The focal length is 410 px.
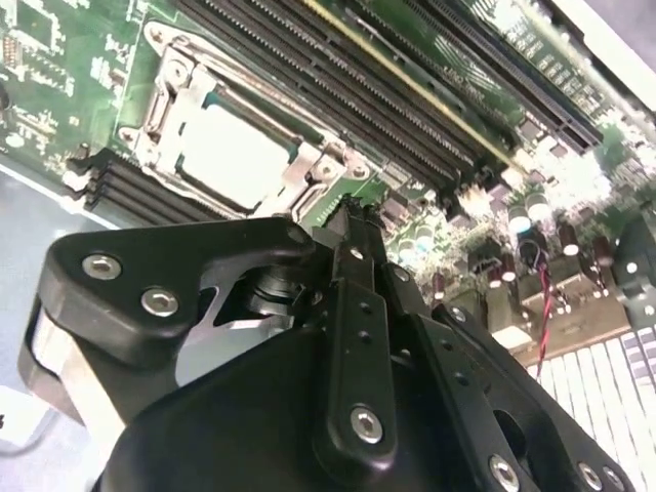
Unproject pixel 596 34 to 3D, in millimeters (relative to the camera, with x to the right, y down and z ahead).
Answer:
(43, -33, 63)

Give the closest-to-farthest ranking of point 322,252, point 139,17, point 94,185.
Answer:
point 322,252
point 139,17
point 94,185

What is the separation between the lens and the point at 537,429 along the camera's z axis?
86 mm

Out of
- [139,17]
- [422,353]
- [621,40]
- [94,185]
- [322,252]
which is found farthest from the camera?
[94,185]

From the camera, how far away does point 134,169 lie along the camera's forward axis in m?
0.20

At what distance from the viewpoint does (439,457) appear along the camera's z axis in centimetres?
6.9

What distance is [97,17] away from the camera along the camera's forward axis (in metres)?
0.15

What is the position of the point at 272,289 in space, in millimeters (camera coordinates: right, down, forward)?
(-15, 13, 113)

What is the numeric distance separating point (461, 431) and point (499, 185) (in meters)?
0.10

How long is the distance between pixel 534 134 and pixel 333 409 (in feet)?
0.43

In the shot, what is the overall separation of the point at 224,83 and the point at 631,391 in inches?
7.56

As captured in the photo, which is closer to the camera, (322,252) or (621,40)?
(621,40)

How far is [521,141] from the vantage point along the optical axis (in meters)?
0.14

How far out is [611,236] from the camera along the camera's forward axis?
0.17 m

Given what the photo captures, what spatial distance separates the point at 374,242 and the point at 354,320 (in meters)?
0.06

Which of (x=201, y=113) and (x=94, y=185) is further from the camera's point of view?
(x=94, y=185)

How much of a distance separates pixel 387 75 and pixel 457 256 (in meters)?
0.10

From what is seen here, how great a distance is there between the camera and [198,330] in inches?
3.56

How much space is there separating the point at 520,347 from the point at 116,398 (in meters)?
0.18

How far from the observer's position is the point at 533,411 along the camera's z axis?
0.09m

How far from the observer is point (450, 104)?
14.2 cm

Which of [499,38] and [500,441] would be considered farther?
[499,38]

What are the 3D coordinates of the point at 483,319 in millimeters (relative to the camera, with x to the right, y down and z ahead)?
(78, 37, 201)
